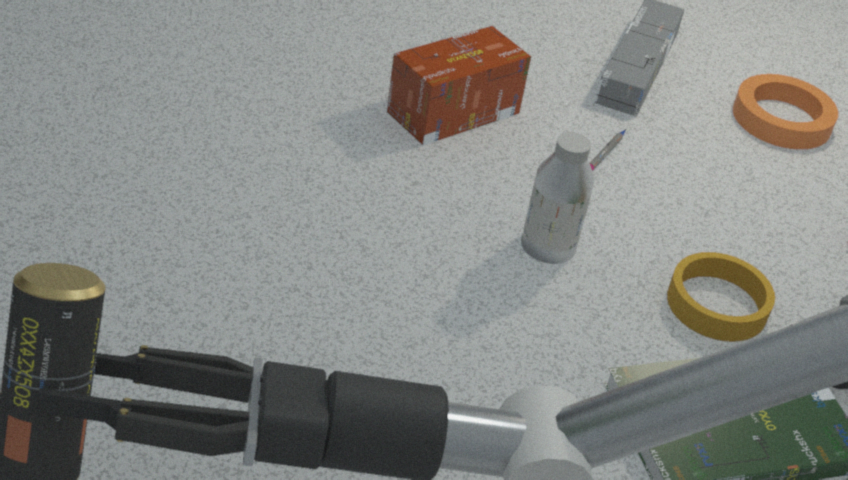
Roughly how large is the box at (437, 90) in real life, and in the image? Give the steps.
True span: about 15.0 cm
Edges: (387, 105), (529, 64)
Span in pixels = sqrt((529 - 387)^2 + (105 - 64)^2) = 148 px
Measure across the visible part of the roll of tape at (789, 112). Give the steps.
True span: about 10.7 cm
Edges: (737, 94), (833, 128)
Span in pixels = sqrt((833 - 737)^2 + (128 - 94)^2) = 102 px
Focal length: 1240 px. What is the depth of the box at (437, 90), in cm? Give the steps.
Depth = focal length * true span / span in pixels = 1240 * 15.0 / 148 = 125.7 cm
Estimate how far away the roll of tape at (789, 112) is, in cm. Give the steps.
Depth = focal length * true span / span in pixels = 1240 * 10.7 / 102 = 130.1 cm
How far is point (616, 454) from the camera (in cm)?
77.2
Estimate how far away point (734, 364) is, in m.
0.75
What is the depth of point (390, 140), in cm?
124.1
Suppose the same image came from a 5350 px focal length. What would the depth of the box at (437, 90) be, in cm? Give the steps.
Depth = focal length * true span / span in pixels = 5350 * 15.0 / 148 = 542.2 cm
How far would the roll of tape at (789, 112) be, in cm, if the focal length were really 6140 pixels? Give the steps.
Depth = focal length * true span / span in pixels = 6140 * 10.7 / 102 = 644.1 cm
